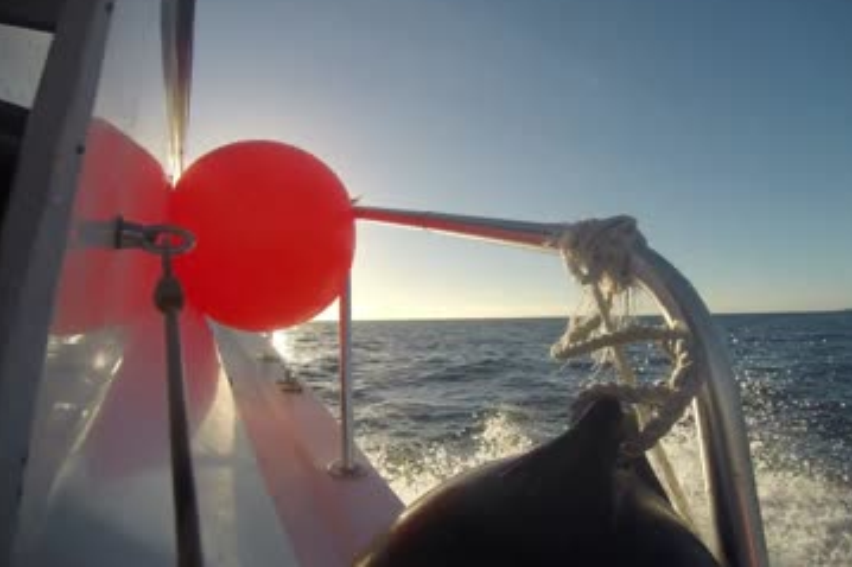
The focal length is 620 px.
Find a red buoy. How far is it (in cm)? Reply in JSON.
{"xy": [264, 236], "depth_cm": 110.8}
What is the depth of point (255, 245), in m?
1.108
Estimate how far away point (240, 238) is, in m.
1.096
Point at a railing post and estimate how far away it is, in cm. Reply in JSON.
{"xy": [345, 392], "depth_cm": 154.4}
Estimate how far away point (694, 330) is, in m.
0.699
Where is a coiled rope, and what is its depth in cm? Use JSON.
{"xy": [613, 335], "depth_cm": 79.4}
